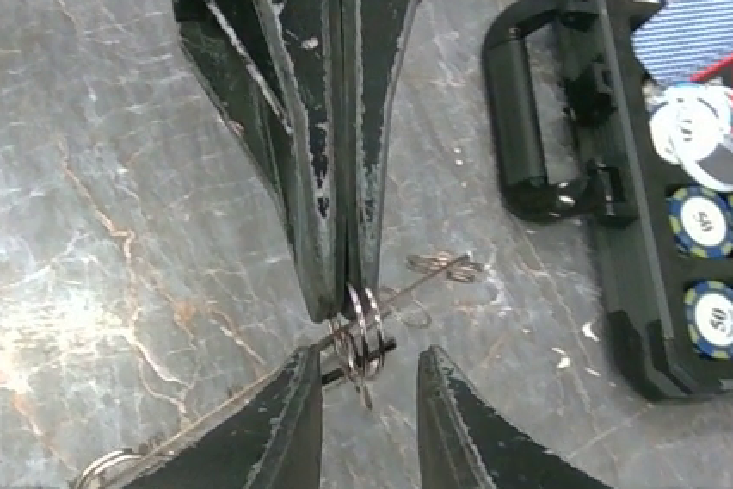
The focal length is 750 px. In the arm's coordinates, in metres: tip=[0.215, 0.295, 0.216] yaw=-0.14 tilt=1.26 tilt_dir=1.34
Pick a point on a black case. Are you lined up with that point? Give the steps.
Black case: at (625, 183)
Going straight down, the gripper lands at: (365, 362)
Error right in the picture ≈ 0.179 m
Error up in the picture ≈ 0.141 m
Picture right, in the arm's axes = (cos(yaw), sin(yaw)) = (cos(-0.14), sin(-0.14)) = (0.990, -0.140)
Picture up, in the arm's axes = (-sin(yaw), cos(yaw)) = (0.140, 0.990)
Move = error right × picture right + error up × picture up = 0.179 × (0.990, -0.140) + 0.141 × (0.140, 0.990) = (0.197, 0.115) m
New position = tip + move = (0.215, 0.295) + (0.197, 0.115) = (0.412, 0.410) m
Length of the move = √(0.197² + 0.115²) = 0.228 m
Lined up (within 0.02 m)? 0.228 ≥ 0.02, so no
